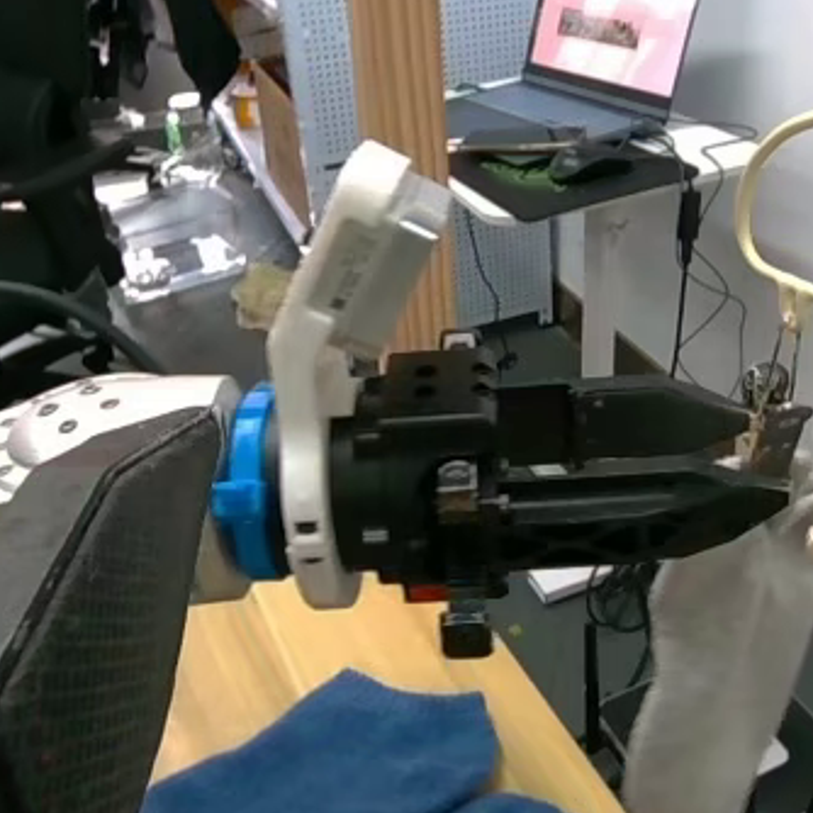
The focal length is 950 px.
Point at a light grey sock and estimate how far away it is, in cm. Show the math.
Pixel: (726, 685)
Endpoints: (651, 612), (804, 659)
Span in pixels = sqrt((804 - 651)^2 + (659 - 612)^2) = 160 px
Real span ≈ 4.8 cm
Distance = focal length * real span / span in pixels = 950 * 4.8 / 160 = 28.5 cm
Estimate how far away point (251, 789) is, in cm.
39.9
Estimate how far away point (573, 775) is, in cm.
41.0
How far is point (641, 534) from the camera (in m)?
0.230
